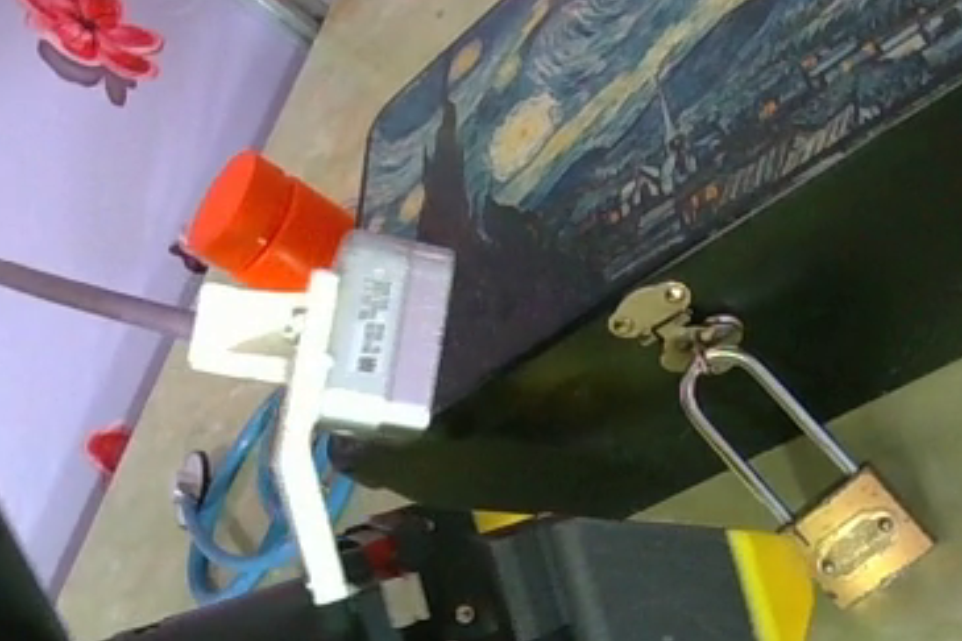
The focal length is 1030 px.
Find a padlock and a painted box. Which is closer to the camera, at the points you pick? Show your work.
Padlock: pixel (857, 534), depth ≈ 25.7 cm
Painted box: pixel (852, 80), depth ≈ 22.4 cm
Comparison: 22.4 < 25.7
Closer: painted box
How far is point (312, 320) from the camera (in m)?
0.212
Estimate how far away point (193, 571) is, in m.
0.538
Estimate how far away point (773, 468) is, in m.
0.305
